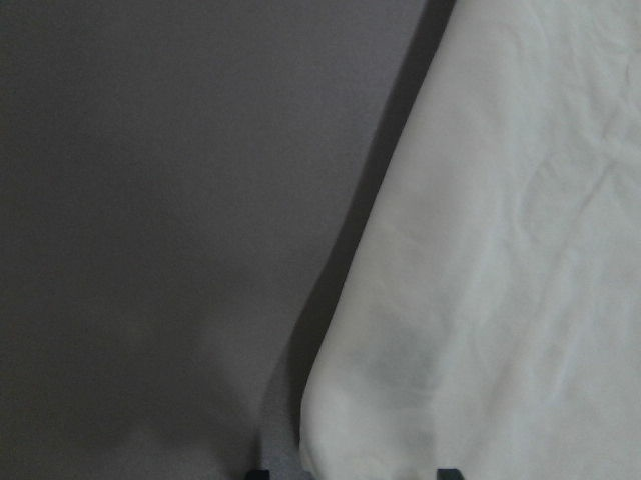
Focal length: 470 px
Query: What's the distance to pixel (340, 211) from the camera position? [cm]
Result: Somewhere near 15.7 cm.
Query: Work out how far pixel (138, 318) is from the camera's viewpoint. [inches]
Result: I'd estimate 5.4 in.
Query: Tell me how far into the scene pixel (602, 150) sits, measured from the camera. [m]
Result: Roughly 0.181 m from the viewpoint.
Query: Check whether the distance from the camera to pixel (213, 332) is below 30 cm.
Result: Yes.
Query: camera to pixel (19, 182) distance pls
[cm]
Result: I'd estimate 12.8 cm.
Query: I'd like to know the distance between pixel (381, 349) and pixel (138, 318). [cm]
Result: It's about 7.6 cm.
